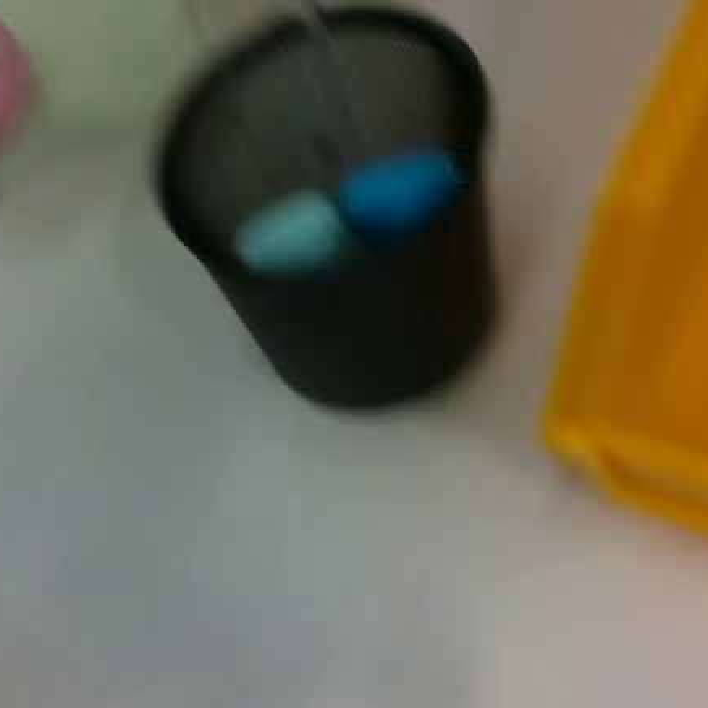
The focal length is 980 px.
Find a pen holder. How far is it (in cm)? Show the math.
Pixel: (366, 324)
Endpoints: (163, 210), (485, 199)
Apparent size = √((485 − 163)² + (210 − 199)²) = 322 px
Actual size ≈ 8.3 cm
Depth = focal length × actual size / apparent size = 980 × 8.3 / 322 = 25.3 cm
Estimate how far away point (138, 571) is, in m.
0.320
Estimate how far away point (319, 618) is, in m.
0.298
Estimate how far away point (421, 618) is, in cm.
28.9
